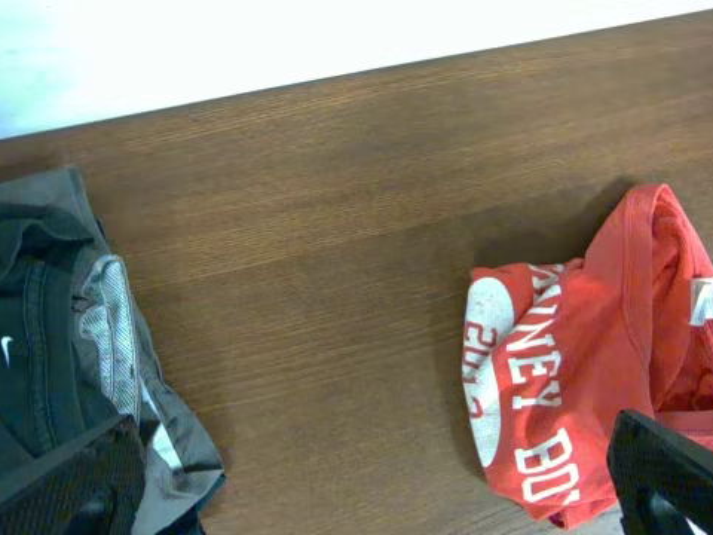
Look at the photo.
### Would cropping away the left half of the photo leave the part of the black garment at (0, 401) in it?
no

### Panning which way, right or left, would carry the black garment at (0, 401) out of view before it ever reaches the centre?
right

